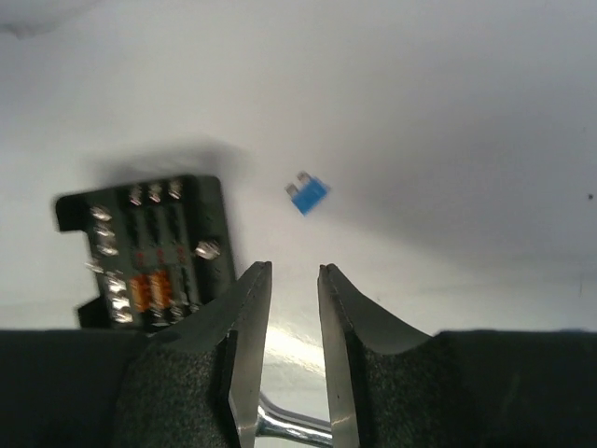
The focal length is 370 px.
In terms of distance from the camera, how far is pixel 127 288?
20.9cm

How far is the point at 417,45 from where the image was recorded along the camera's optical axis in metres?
0.19

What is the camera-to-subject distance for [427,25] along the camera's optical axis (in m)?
0.19

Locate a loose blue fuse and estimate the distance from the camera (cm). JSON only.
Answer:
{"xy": [307, 194], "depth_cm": 21.1}

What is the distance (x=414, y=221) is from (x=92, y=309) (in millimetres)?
189

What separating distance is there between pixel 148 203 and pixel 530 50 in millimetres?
216

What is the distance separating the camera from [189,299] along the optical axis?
0.20 meters

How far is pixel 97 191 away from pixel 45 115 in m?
0.08

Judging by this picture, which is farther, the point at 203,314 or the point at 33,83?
the point at 33,83

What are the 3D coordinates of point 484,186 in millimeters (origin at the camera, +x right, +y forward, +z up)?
(99, 198, 22)

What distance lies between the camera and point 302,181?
0.695 ft

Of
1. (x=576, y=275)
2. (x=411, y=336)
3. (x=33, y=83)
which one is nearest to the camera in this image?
(x=411, y=336)

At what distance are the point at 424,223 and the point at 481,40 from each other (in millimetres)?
100

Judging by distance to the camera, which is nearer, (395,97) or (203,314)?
(203,314)

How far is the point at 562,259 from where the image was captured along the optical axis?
19.7 cm

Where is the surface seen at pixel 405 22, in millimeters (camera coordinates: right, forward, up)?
(55, 193, 108)

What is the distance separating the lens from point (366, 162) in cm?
20.5

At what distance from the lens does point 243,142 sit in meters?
0.21
